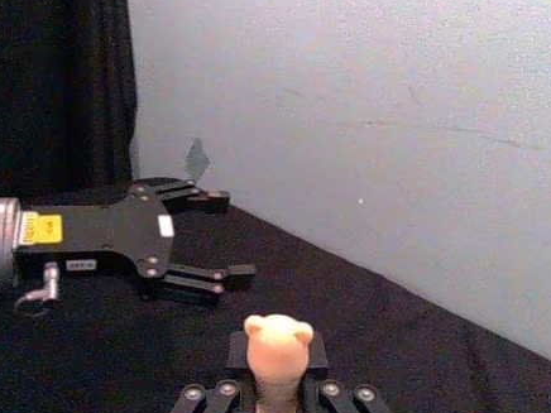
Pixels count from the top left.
**Distance of the point at 547,407 from the lens? Reply in plain English.**
Its depth is about 38.3 cm.

**What's the camera depth reading for the point at 54,121? Reply in plain English.**
That's 89.2 cm.

**Looking at this photo, is the point at 70,288 or the point at 66,144 farther from where the picture was taken? Reply in plain English.**
Farther: the point at 66,144

**I'd like the distance from the camera to the point at 362,89. Reply in plain English.**
About 53.8 cm.

**Find the distance between the point at 547,407 and the point at 466,133. Reply in plain English.**
They're about 23.2 cm apart.

**How far away from the viewer does the point at 466,133 sit? Reply in plain English.**
The point at 466,133 sits about 46.1 cm away.

